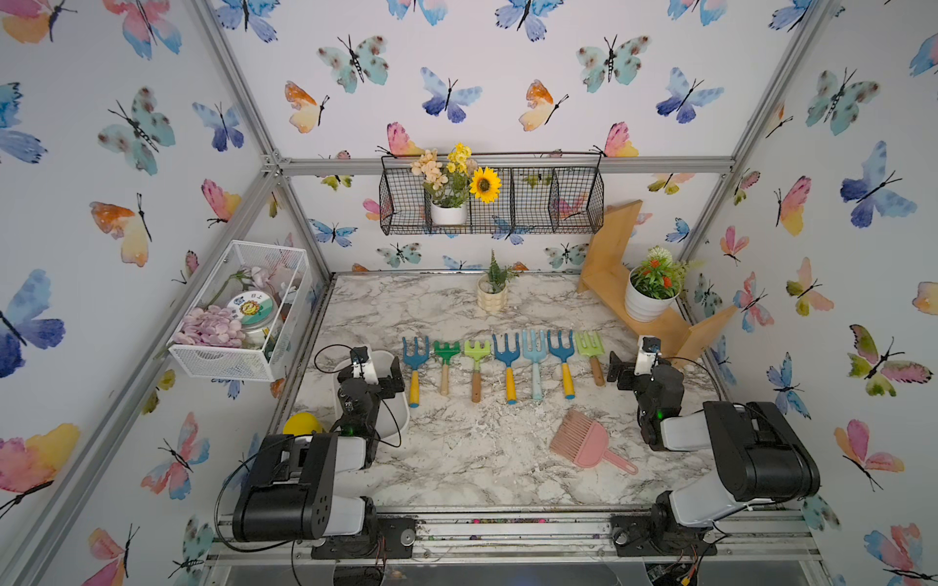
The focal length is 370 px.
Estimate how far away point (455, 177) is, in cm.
86.6
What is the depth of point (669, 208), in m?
1.049
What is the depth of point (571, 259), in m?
1.236
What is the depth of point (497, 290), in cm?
109.4
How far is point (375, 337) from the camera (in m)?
1.076
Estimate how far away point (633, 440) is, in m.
0.883
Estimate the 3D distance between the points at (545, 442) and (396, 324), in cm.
54.4
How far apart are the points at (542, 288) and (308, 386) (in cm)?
74.6
